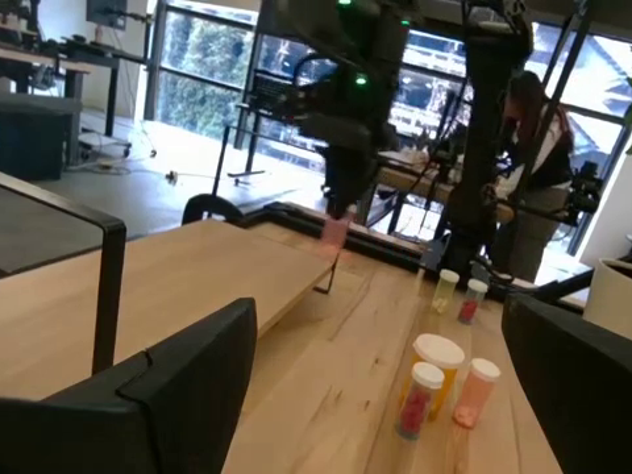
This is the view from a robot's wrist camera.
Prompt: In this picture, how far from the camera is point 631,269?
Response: Seen from the camera, point 631,269 lies at a depth of 0.58 m.

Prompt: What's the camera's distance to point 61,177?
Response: The estimated depth of point 61,177 from the camera is 3.19 m.

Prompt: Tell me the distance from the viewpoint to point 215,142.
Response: In this image, the depth of point 215,142 is roughly 4.08 m.

